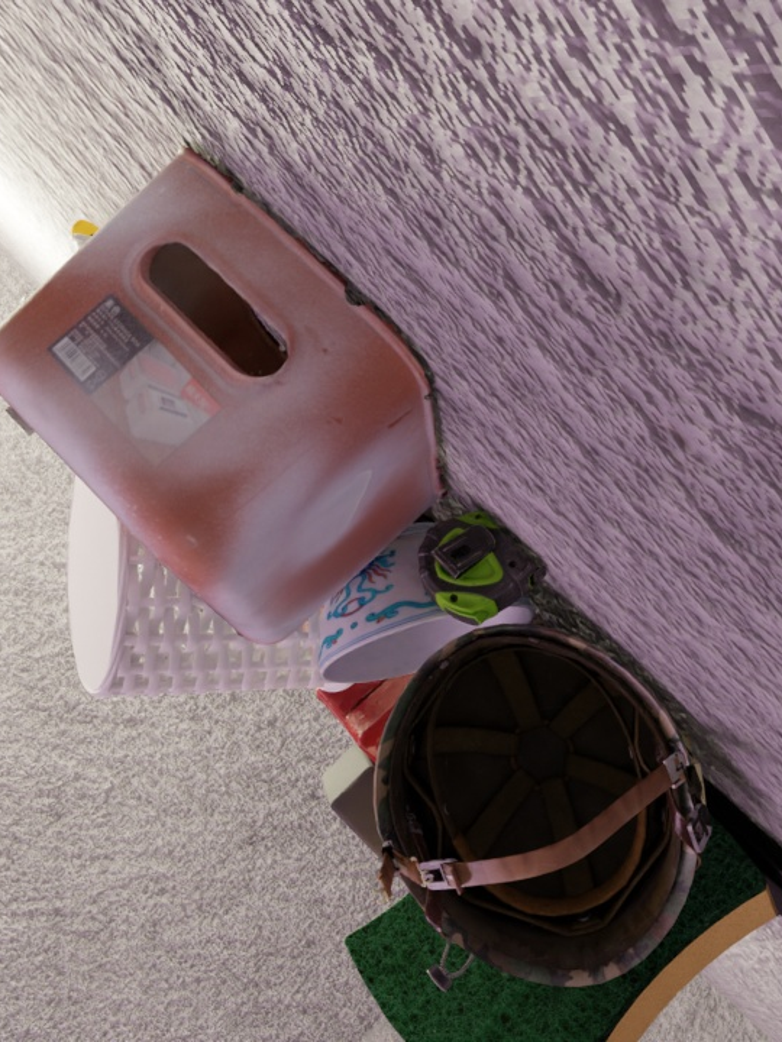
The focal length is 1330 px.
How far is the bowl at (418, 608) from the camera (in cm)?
86.6
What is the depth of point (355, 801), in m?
1.070
